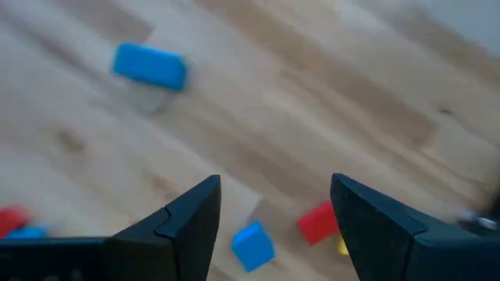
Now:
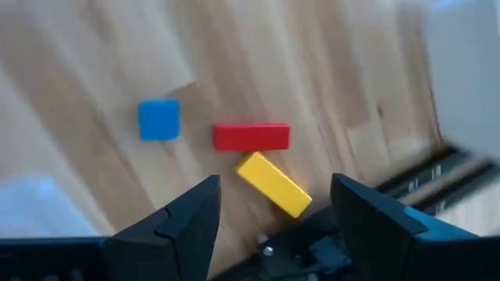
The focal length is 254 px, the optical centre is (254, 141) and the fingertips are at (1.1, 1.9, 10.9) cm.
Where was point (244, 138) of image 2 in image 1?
[330, 218]
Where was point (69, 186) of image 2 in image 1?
out of view
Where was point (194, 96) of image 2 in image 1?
[268, 209]
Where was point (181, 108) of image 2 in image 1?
[263, 224]
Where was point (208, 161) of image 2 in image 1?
[312, 255]
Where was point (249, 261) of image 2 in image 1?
out of view
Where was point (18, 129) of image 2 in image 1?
out of view
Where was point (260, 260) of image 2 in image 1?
out of view
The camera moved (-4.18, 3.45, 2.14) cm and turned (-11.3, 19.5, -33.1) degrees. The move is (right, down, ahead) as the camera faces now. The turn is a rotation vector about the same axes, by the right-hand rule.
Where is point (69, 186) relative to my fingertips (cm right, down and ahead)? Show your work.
Match in image 1: out of view, so can't triangulate
Depth: about 22.6 cm
Right of the camera = (x - centre x) * depth / focal length = (69 - 254) * 22.6 / 254 = -16.5 cm
Down from the camera = (y - centre y) * depth / focal length = (186 - 141) * 22.6 / 254 = 4.0 cm
Offset = (right, down, depth) - fingertips = (-16.5, 4.0, 22.6) - (1.1, 1.9, 10.9) = (-17.6, 2.1, 11.7) cm
Between the fingers? no
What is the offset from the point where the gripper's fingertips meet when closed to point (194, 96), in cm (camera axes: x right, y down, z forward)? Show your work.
Match in image 1: (268, 209)
Lens distortion: small
Corrected for the turn = (268, 209) rotated by (11.3, -19.5, 33.1) degrees = (158, 134)
Disparity in y = 134 - 96 = 38 px
Pixels from centre = 134 - 141 = -7 px
Depth = (focal length * move down - pixels from centre * move ahead) / disparity = (254 * 3.45 - (-7) * 2.14) / 38 = (876.3 - (-14.98)) / 38 = 891.28 / 38 = 23.5 cm
Right of the camera = (x - centre x) * depth / focal length = (194 - 254) * 23.5 / 254 = -5.6 cm
Down from the camera = (y - centre y) * depth / focal length = (96 - 141) * 23.5 / 254 = -4.2 cm
Offset = (right, down, depth) - fingertips = (-5.6, -4.2, 23.5) - (1.1, 1.9, 10.9) = (-6.7, -6.1, 12.6) cm
Between the fingers? no
